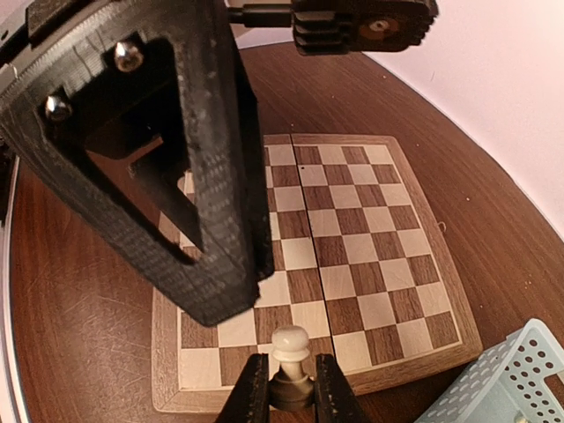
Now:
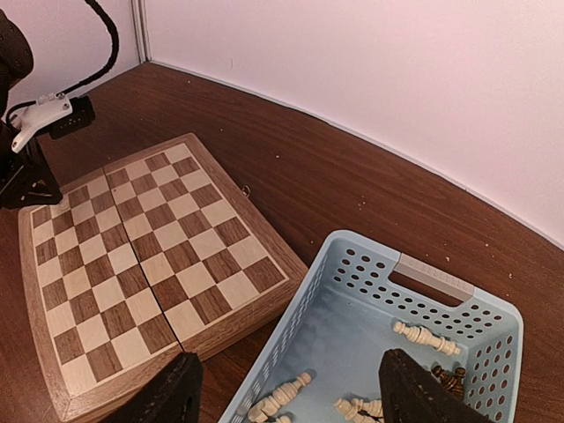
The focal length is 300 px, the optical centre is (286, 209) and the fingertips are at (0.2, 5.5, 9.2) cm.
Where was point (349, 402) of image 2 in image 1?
out of view
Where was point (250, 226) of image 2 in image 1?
[441, 271]
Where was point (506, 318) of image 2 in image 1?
out of view
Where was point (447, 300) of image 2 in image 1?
out of view
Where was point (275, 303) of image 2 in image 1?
[443, 364]
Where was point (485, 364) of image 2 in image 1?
out of view
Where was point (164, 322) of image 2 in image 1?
[329, 348]
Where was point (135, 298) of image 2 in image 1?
[303, 307]
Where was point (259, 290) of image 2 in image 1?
[434, 345]
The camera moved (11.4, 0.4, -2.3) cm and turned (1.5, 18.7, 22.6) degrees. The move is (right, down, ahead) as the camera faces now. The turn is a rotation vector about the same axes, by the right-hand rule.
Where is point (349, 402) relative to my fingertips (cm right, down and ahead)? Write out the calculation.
Same point in image 1: out of view, so can't triangulate
Depth: about 23.0 cm
Right of the camera: about 5.8 cm
Down from the camera: about 17.6 cm
From the fingertips = (right, down, depth) - fingertips = (5.8, 17.6, 23.0) - (0.2, 5.5, 9.2) = (5.6, 12.1, 13.8) cm
Would closing now pinch that exact spot? no
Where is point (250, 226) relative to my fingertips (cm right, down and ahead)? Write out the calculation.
Same point in image 1: (441, 271)
Lens distortion: too large to triangulate
Depth: about 32.2 cm
Right of the camera = (x - centre x) * depth / focal length = (250 - 286) * 32.2 / 300 = -3.9 cm
Down from the camera = (y - centre y) * depth / focal length = (226 - 209) * 32.2 / 300 = 1.8 cm
From the fingertips = (right, down, depth) - fingertips = (-3.9, 1.8, 32.2) - (0.2, 5.5, 9.2) = (-4.1, -3.7, 23.0) cm
Would closing now pinch that exact spot? no
